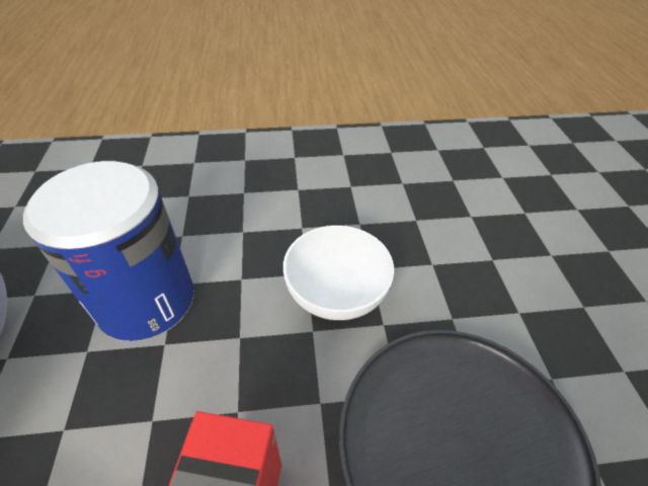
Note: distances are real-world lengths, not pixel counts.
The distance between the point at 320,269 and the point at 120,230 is 16.2 centimeters.
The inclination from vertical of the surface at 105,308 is 0 deg.
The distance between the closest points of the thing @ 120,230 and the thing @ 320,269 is 7.1 centimeters.
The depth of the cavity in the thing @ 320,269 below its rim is 2.9 centimeters.
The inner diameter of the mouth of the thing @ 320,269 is 8.0 centimeters.
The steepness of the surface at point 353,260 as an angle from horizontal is 38 deg.
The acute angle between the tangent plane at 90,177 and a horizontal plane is 0 deg.
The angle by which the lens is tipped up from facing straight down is 42 deg.
